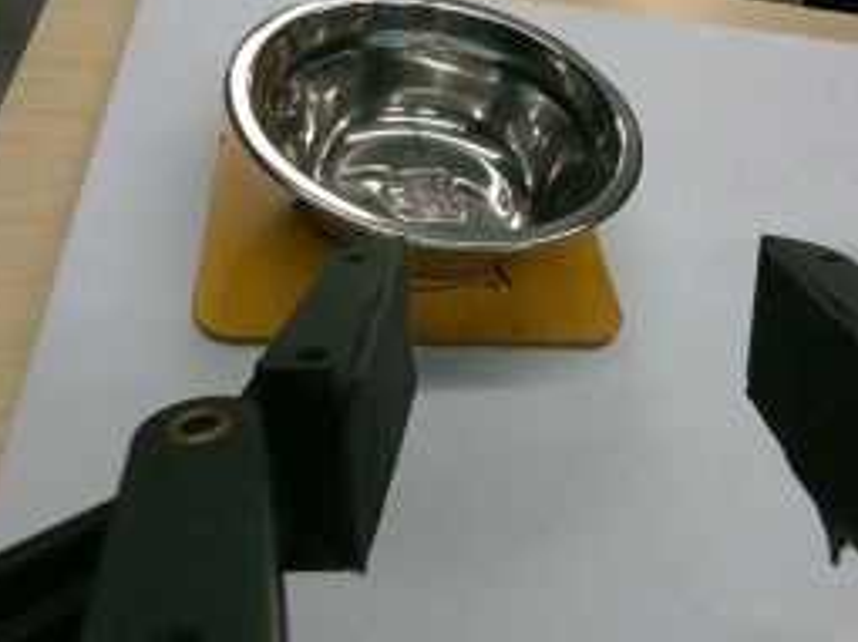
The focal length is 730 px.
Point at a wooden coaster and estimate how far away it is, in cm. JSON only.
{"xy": [264, 243], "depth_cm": 24.3}
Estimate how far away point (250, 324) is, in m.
0.220
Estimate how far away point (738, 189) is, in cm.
33.6
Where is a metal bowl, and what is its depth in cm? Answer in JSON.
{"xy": [439, 126], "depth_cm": 29.2}
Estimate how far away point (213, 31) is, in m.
0.321
